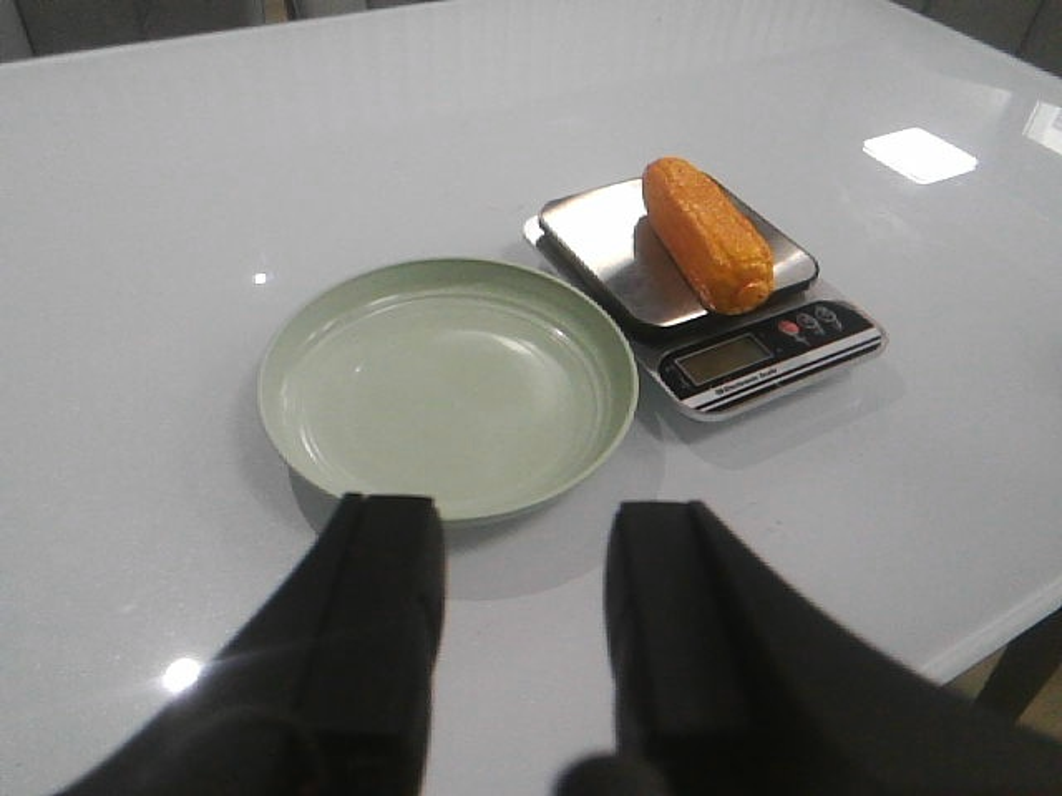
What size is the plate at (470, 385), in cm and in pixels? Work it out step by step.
True size: about 19.5 cm
Edges: (259, 389), (636, 389)
Apparent size = 636 - 259 = 377 px
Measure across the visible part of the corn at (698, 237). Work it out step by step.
True size: about 4.4 cm
Edges: (672, 255), (738, 211)
Apparent size = sqrt((738 - 672)^2 + (255 - 211)^2) = 79 px
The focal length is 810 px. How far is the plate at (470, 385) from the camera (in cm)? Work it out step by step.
Depth = focal length * true size / apparent size = 810 * 19.5 / 377 = 41.9 cm
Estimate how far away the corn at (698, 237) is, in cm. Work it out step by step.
Depth = focal length * true size / apparent size = 810 * 4.4 / 79 = 45.1 cm
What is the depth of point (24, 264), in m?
0.53
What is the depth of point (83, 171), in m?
0.62
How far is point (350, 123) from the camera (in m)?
0.69
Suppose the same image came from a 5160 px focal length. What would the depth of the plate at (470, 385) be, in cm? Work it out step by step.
Depth = focal length * true size / apparent size = 5160 * 19.5 / 377 = 266.9 cm
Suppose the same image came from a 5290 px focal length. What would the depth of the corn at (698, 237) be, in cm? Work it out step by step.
Depth = focal length * true size / apparent size = 5290 * 4.4 / 79 = 294.6 cm
